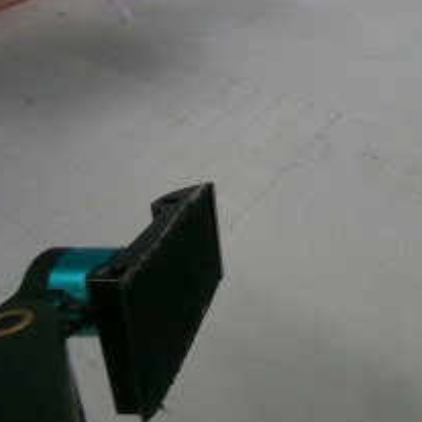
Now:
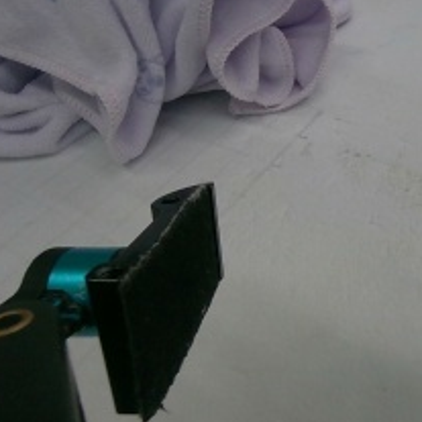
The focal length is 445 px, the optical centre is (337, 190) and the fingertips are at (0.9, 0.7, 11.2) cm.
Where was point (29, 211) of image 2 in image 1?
[54, 200]
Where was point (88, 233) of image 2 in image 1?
[114, 224]
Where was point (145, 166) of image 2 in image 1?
[167, 161]
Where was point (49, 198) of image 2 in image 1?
[74, 189]
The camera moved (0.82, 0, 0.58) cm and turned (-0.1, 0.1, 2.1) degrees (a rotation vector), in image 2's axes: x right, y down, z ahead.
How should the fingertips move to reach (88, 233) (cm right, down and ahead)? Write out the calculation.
In image 1: (114, 224)
Lens distortion: small
With the camera's turn undone = (114, 224) rotated by (0.1, -0.1, -2.1) degrees = (114, 231)
Parallax in x = 114 - 88 = 26 px
Pixels from centre = 114 - 337 = -223 px
Depth = (focal length · move right - pixels from centre · move ahead) / parallax = (445 · 0.82 - (-223) · 0.58) / 26 = (364.9 - (-129.34)) / 26 = 494.24 / 26 = 19.0 cm
Right of the camera = (x - centre x) · depth / focal length = (88 - 337) · 19.0 / 445 = -10.6 cm
Down from the camera = (y - centre y) · depth / focal length = (233 - 190) · 19.0 / 445 = 1.8 cm
From the fingertips = (right, down, depth) - fingertips = (-10.6, 1.8, 19.0) - (0.9, 0.7, 11.2) = (-11.5, 1.1, 7.8) cm
Between the fingers? no
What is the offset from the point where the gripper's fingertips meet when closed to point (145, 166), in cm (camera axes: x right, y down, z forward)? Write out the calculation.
In image 1: (167, 161)
Lens distortion: small
With the camera's turn undone = (167, 161) rotated by (0.1, -0.1, -2.1) degrees = (165, 166)
Parallax in x = 165 - 145 = 20 px
Pixels from centre = 165 - 337 = -172 px
Depth = (focal length · move right - pixels from centre · move ahead) / parallax = (445 · 0.82 - (-172) · 0.58) / 20 = (364.9 - (-99.76)) / 20 = 464.66 / 20 = 23.2 cm
Right of the camera = (x - centre x) · depth / focal length = (145 - 337) · 23.2 / 445 = -10.0 cm
Down from the camera = (y - centre y) · depth / focal length = (166 - 190) · 23.2 / 445 = -1.3 cm
From the fingertips = (right, down, depth) - fingertips = (-10.0, -1.3, 23.2) - (0.9, 0.7, 11.2) = (-10.9, -2.0, 12.0) cm
Between the fingers? no
